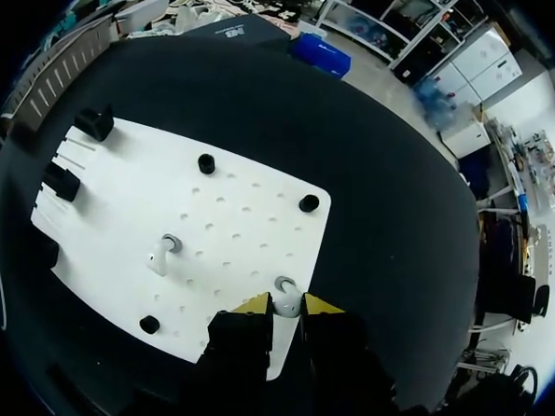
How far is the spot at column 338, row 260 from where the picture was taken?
The camera is 0.152 meters from the spot at column 338, row 260.
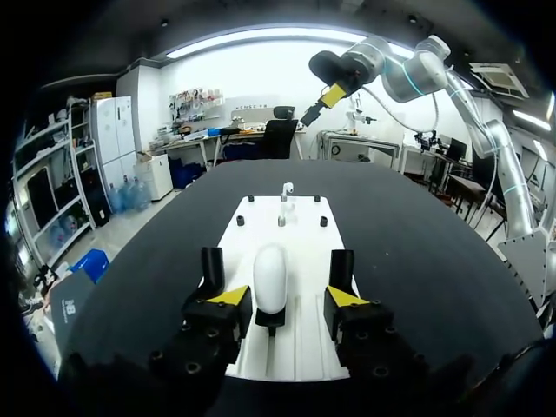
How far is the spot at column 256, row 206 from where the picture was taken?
The camera is 0.315 meters from the spot at column 256, row 206.
